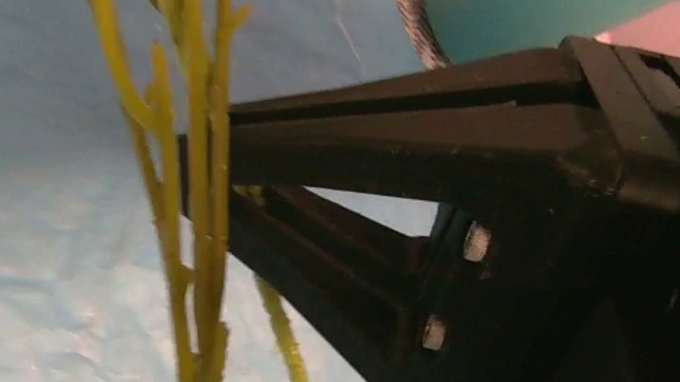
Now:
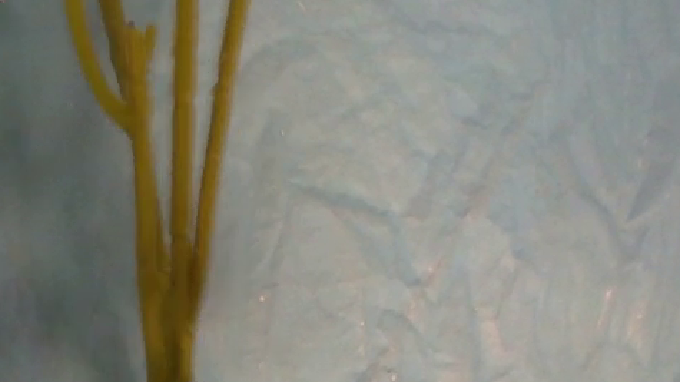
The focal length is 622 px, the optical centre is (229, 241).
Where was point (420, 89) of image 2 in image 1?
[46, 186]
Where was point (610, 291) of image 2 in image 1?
hidden
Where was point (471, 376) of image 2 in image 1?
out of view
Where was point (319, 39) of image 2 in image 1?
out of view
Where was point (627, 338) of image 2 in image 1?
hidden
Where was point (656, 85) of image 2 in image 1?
hidden
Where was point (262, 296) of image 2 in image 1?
out of view
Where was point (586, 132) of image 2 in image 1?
hidden
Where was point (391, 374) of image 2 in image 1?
out of view
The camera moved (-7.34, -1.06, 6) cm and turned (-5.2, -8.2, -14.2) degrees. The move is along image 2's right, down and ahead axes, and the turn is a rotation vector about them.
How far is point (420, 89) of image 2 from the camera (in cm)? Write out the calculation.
Same point in image 1: (46, 186)
Lens distortion: small
Corrected for the turn = (46, 186) rotated by (5.2, 8.2, 14.2) degrees = (162, 99)
Shift in x = 162 - 420 = -258 px
Pixels from centre = 162 - 229 = -67 px
Depth = (focal length * move right - pixels from centre * move ahead) / shift = (622 * (-7.34) - (-67) * 6) / (-258) = (-4565.48 - (-402)) / (-258) = -4163.48 / (-258) = 16.1 cm
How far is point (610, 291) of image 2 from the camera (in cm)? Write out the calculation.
Same point in image 1: hidden, so can't triangulate
Depth ~ 21.4 cm
